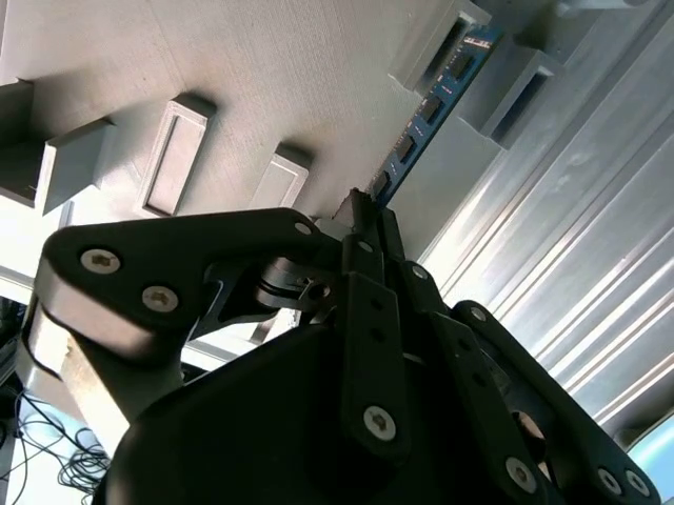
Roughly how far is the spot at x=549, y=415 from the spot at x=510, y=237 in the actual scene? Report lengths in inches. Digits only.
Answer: 5.3
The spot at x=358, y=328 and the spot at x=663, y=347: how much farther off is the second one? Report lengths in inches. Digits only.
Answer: 6.6
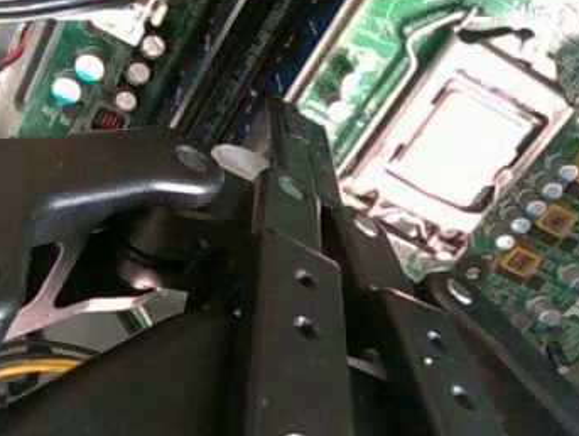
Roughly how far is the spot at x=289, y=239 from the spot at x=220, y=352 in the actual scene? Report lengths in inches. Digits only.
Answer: 1.0
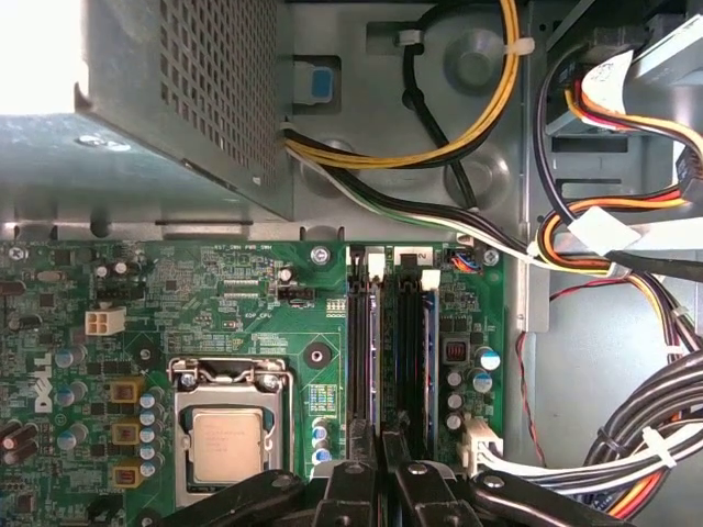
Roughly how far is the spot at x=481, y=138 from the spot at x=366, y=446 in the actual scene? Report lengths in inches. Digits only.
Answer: 4.3
